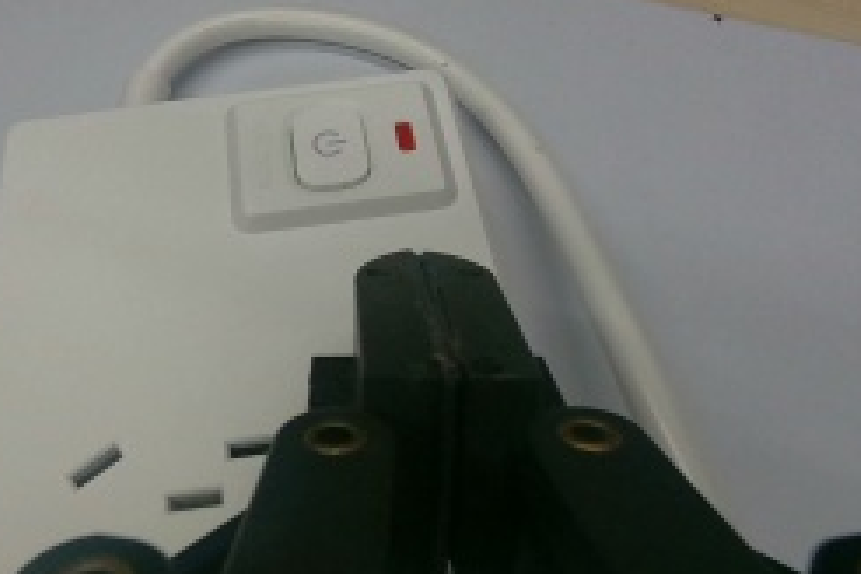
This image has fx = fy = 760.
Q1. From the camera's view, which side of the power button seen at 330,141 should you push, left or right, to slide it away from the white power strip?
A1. Left.

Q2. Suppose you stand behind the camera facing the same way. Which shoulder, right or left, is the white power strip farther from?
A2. Right.

